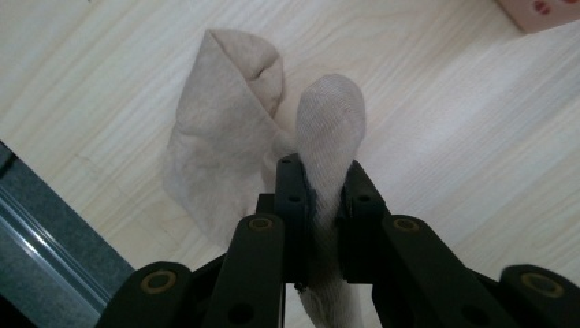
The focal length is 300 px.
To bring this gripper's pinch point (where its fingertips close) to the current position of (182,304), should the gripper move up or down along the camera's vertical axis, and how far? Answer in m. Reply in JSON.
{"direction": "down", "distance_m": 0.018}

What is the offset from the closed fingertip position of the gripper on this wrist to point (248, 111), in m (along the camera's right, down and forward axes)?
(-0.033, -0.037, 0.052)

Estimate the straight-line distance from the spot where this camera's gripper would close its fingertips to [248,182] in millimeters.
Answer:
77

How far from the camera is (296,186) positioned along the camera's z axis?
0.089 metres

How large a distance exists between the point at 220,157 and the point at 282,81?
5.9 cm

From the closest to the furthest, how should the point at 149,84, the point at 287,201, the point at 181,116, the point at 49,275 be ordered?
1. the point at 287,201
2. the point at 181,116
3. the point at 149,84
4. the point at 49,275

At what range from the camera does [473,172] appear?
18.6 centimetres

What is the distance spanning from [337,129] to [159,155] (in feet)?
0.459

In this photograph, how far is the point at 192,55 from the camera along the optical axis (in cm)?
18.1

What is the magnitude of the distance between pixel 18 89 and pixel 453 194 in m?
0.285

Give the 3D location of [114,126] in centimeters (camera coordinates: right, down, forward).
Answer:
(-11.3, -2.4, 18.9)

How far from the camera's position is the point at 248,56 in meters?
0.173

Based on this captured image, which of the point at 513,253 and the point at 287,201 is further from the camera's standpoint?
the point at 513,253

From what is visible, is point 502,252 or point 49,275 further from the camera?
point 49,275

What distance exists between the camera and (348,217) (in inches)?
3.26

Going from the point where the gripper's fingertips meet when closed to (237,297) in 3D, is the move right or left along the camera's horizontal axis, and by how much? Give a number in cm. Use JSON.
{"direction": "left", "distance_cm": 1.9}

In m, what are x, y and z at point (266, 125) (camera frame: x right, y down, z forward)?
(-0.014, -0.022, 0.168)

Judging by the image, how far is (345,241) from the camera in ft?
0.274

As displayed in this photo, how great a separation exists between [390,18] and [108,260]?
100.6 centimetres

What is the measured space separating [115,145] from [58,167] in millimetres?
43

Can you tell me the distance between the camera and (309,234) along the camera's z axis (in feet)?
0.290

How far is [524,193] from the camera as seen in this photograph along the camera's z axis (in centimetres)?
18.7

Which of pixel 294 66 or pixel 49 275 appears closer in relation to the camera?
pixel 294 66

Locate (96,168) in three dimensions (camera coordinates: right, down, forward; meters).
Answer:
(-0.127, 0.003, 0.194)

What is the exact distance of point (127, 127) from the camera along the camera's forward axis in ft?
0.620

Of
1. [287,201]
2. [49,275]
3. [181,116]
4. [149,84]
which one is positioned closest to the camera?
[287,201]

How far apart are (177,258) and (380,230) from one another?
169mm
